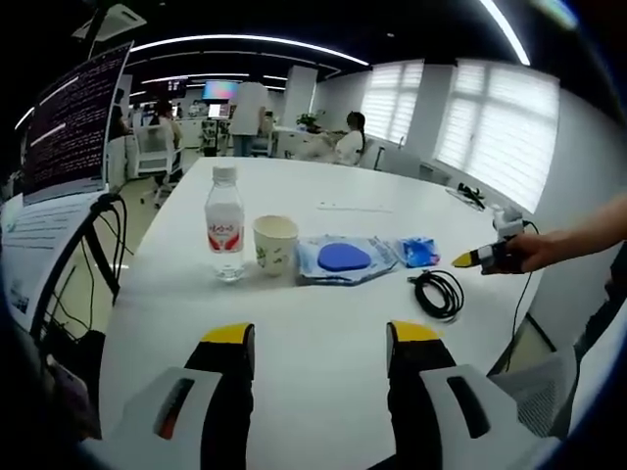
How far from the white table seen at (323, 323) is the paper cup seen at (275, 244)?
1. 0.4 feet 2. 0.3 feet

1.

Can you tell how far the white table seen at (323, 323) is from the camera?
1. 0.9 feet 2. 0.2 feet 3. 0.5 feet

1.

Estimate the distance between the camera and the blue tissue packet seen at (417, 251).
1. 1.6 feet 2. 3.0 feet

1.

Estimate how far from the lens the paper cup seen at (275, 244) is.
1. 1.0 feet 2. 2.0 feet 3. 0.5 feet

1.

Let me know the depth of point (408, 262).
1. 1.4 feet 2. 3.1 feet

1.

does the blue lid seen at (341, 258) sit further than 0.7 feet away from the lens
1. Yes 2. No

1.

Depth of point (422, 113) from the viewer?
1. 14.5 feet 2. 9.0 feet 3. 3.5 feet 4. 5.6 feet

2.

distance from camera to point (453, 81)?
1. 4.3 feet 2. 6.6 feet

2.

